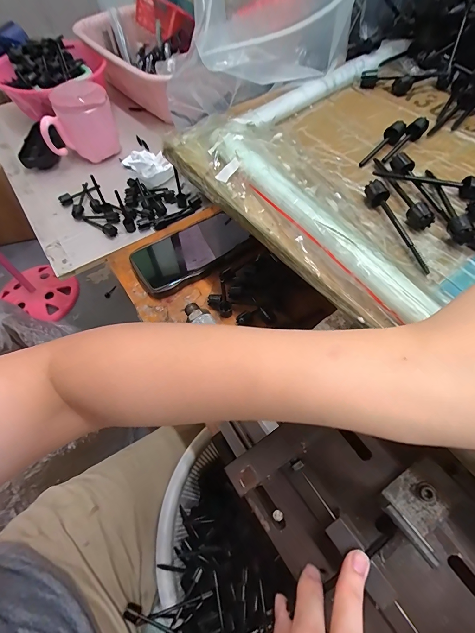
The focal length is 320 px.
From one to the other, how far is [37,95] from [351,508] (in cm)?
69.3

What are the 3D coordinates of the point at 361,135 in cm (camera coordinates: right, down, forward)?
(12.0, -17.5, 30.6)

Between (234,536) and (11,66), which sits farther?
(11,66)

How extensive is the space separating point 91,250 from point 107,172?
6.79 inches

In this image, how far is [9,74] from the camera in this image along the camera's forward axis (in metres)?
0.55

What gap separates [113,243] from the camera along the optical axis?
1.406ft

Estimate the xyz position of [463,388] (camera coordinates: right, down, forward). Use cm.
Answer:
(8.4, 2.7, 11.7)

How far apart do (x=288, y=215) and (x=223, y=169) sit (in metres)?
0.08

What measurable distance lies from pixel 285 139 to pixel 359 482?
305 mm

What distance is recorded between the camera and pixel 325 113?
12.96 inches

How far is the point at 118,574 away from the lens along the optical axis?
35.9cm

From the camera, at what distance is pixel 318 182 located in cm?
26.9

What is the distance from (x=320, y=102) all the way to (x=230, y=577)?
0.54 metres

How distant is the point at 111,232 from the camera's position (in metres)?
0.43

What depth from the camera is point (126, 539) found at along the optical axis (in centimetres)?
38.4

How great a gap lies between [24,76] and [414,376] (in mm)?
710

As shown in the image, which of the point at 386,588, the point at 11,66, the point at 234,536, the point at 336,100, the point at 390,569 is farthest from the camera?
the point at 11,66

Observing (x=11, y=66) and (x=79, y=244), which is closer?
(x=79, y=244)

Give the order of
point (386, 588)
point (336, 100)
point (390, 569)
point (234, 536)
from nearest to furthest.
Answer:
point (386, 588), point (390, 569), point (336, 100), point (234, 536)

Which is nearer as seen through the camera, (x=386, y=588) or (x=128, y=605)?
(x=386, y=588)

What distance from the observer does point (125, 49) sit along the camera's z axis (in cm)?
63.6

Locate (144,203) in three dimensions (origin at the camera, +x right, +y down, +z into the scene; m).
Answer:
(-0.132, -0.162, 0.453)

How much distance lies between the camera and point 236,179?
0.897 feet
